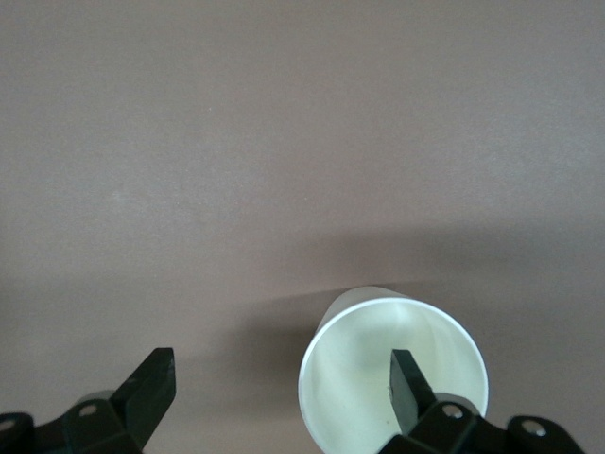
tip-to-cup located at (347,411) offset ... right 3cm, down 3cm, forward 2cm
